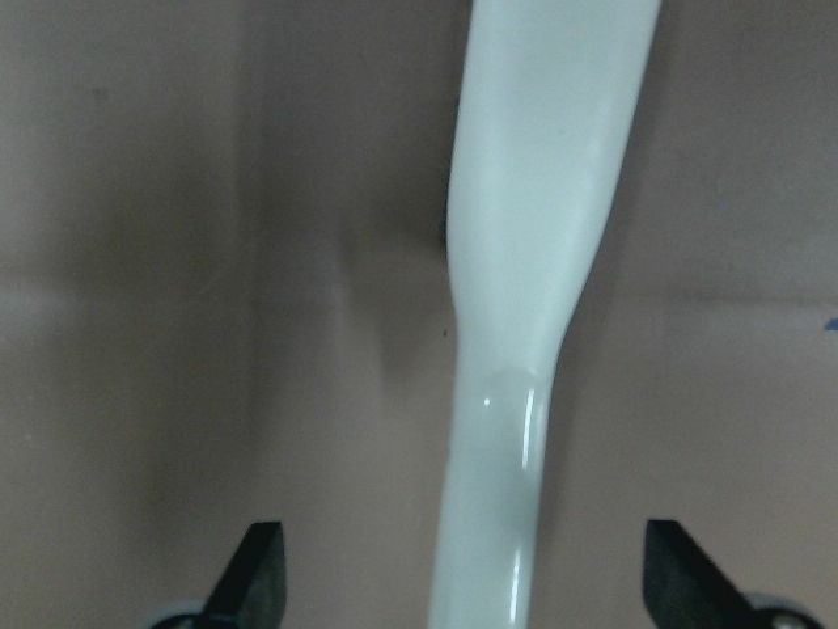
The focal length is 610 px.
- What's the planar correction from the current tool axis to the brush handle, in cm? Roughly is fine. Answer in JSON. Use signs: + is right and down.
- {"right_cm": 1, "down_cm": -11}
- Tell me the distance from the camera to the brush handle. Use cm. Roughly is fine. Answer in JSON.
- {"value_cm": 12}
